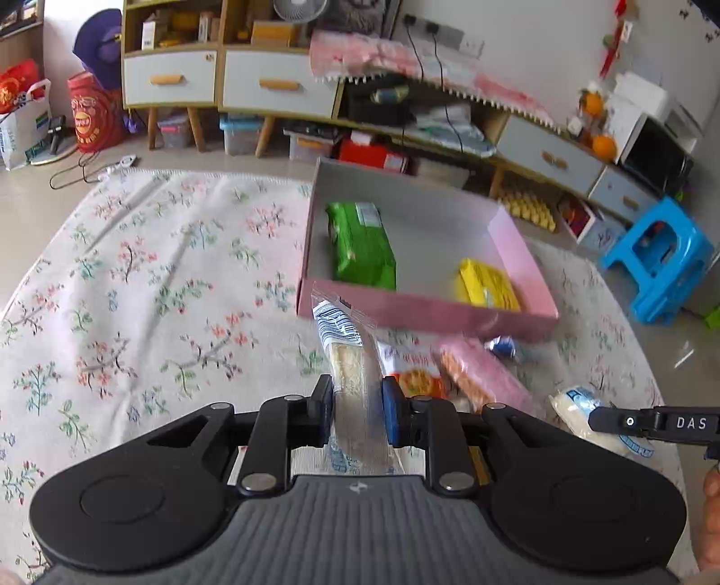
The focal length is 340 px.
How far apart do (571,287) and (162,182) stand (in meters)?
0.557

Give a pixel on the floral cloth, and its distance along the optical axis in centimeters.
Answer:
[158,293], 24.7 centimeters

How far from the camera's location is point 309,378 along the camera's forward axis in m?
0.235

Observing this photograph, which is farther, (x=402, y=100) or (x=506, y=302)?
(x=402, y=100)

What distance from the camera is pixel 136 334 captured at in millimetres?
220

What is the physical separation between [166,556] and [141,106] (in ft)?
4.143

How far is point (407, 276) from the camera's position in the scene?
1.082 feet

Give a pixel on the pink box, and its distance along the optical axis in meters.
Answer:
(432,313), 0.273 meters

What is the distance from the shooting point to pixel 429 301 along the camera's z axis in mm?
261

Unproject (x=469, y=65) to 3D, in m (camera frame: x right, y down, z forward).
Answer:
(0.375, -0.803, 0.863)

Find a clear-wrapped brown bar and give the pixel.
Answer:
(349, 365)

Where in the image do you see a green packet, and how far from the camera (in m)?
(362, 245), 0.274 m

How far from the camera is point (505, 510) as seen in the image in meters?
0.049

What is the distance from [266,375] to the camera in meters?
0.229

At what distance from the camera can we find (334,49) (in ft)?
2.470

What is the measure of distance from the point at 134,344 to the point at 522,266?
1.277 ft

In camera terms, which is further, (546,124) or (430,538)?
(546,124)

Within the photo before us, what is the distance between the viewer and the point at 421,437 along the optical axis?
0.098 metres

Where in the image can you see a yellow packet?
[488, 286]

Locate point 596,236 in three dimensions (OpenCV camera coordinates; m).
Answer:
(1.015, -0.296, 1.138)

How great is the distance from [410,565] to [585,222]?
1510mm

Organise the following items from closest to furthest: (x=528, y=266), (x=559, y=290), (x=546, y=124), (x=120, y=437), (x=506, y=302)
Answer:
1. (x=120, y=437)
2. (x=506, y=302)
3. (x=528, y=266)
4. (x=559, y=290)
5. (x=546, y=124)
